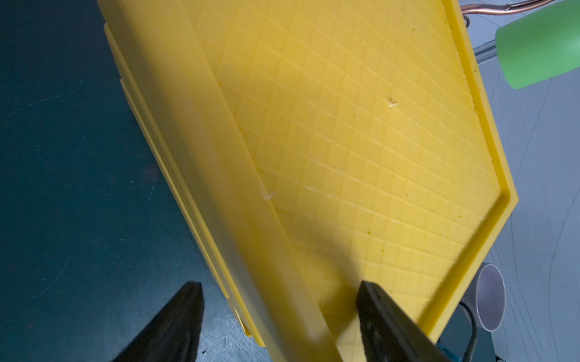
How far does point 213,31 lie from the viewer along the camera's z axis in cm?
6.9

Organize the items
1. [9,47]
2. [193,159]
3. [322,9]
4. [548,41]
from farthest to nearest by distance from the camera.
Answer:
[548,41]
[9,47]
[322,9]
[193,159]

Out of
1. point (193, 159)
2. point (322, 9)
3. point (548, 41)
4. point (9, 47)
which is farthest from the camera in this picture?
point (548, 41)

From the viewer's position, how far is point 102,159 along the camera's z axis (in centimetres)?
22.5

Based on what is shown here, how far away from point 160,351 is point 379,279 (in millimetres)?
84

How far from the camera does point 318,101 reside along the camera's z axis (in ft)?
0.297

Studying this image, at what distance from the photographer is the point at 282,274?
0.074 meters

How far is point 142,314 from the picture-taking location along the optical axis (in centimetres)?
24.2

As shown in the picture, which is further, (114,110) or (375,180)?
(114,110)

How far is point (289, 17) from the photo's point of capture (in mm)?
84

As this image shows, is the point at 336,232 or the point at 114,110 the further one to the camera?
the point at 114,110

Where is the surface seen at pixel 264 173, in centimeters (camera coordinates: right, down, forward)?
(-0.9, -0.3, 7.9)

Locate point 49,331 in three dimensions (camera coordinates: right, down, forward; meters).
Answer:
(-0.211, 0.123, 0.207)

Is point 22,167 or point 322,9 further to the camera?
point 22,167

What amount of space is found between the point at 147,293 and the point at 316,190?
24.3 cm

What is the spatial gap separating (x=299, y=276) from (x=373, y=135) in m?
0.065

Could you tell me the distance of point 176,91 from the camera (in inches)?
2.35

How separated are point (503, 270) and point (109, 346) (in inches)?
31.34

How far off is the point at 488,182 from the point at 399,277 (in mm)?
100

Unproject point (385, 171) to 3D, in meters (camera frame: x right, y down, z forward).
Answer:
(0.043, -0.005, 0.109)

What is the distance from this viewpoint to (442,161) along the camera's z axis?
133 mm

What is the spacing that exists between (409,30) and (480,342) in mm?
696

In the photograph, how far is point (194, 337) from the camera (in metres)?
0.091
